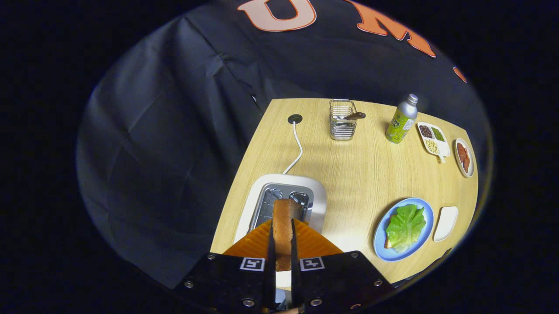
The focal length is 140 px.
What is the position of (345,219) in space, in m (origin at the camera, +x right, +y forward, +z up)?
(0.151, 0.301, -0.157)

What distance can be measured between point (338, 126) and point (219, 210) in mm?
728

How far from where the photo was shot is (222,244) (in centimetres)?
32.9

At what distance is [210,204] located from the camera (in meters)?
0.636

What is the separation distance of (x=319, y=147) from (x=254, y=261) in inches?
15.53

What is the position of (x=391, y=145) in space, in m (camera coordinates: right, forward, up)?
(0.342, 0.353, 0.064)

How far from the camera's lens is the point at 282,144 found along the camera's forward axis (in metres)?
0.458

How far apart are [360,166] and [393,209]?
16.5cm

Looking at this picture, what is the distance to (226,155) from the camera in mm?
781

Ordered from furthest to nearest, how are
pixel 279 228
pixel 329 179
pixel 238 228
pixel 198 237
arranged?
1. pixel 198 237
2. pixel 329 179
3. pixel 238 228
4. pixel 279 228

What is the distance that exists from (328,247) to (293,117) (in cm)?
50.4

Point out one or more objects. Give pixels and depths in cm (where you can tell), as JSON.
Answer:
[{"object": "blue plate", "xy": [382, 242], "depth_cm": 22.4}, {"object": "green bottle", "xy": [402, 119]}, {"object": "white toaster", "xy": [316, 196], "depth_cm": 18.6}, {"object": "round grommet", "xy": [294, 118], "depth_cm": 50.3}, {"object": "leafy greens", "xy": [406, 226]}, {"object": "small white tray", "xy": [446, 223]}]

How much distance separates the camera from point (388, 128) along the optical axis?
1.150 ft

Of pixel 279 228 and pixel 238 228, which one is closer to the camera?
pixel 279 228

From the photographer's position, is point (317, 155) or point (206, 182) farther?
point (206, 182)

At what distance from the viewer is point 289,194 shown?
203 mm

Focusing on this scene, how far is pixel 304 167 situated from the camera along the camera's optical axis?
39.9 cm

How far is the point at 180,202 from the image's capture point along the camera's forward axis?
18.85 inches
